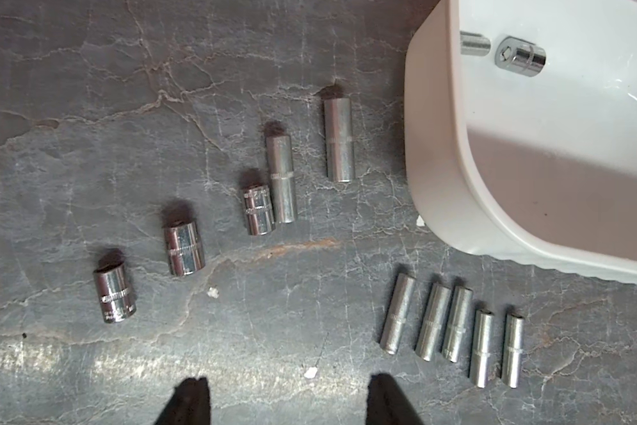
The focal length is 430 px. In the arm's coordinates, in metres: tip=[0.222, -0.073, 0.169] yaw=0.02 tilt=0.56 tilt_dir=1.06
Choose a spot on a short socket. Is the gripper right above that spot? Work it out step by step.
Short socket: at (185, 258)
Spot straight below the gripper: (204, 252)
Offset right in the image ≈ -0.010 m
Offset up in the image ≈ -0.002 m
Image right, in the arm's axes = (cos(yaw), sin(yaw)) = (cos(0.02), sin(0.02)) = (1.000, 0.020)
Image up, in the arm's axes = (-sin(yaw), cos(yaw)) = (-0.020, 1.000)
Move = offset right × image right + offset up × image up = -0.010 × (1.000, 0.020) + (-0.002) × (-0.020, 1.000) = (-0.010, -0.002) m
Goal = tip + move = (0.222, -0.073) + (-0.010, -0.002) = (0.212, -0.075) m
Length of the move = √((-0.010)² + (-0.002)²) = 0.010 m
Lined up (within 0.02 m)? 0.010 < 0.02, so yes
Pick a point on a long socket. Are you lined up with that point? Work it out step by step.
Long socket: at (399, 306)
Spot straight below the gripper: (204, 252)
Offset right in the image ≈ 0.124 m
Offset up in the image ≈ -0.040 m
Image right, in the arm's axes = (cos(yaw), sin(yaw)) = (cos(0.02), sin(0.02)) = (1.000, 0.020)
Image up, in the arm's axes = (-sin(yaw), cos(yaw)) = (-0.020, 1.000)
Move = offset right × image right + offset up × image up = 0.124 × (1.000, 0.020) + (-0.040) × (-0.020, 1.000) = (0.125, -0.038) m
Goal = tip + move = (0.222, -0.073) + (0.125, -0.038) = (0.347, -0.111) m
Length of the move = √(0.125² + (-0.038)²) = 0.131 m
Lined up (within 0.02 m)? 0.131 ≥ 0.02, so no
